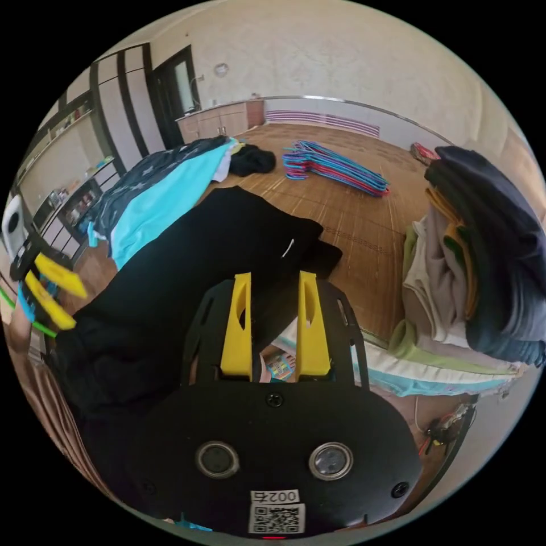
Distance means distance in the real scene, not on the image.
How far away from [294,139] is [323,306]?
4.224 feet

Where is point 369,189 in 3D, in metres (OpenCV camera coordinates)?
(0.314, -0.289, 0.433)

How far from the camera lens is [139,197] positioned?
358 millimetres

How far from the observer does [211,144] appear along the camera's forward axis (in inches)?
18.45

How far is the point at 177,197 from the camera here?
40.9cm

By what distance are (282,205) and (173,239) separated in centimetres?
28.7

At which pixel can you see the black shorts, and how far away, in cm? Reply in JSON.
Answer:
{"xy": [187, 267], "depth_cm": 28.3}

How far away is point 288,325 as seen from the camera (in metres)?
0.222

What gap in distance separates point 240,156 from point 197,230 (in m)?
0.392

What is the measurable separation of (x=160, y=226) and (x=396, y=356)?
600mm

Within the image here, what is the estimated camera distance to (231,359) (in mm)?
62

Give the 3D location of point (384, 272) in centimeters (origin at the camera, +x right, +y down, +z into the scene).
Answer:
(22.9, -0.8, 28.9)

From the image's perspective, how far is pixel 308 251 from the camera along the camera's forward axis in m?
0.292

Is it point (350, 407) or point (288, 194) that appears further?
point (288, 194)

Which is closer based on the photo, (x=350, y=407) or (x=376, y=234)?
(x=350, y=407)

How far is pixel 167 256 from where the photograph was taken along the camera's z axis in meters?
0.298

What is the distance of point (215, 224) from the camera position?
1.112ft

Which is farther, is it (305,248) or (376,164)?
(376,164)
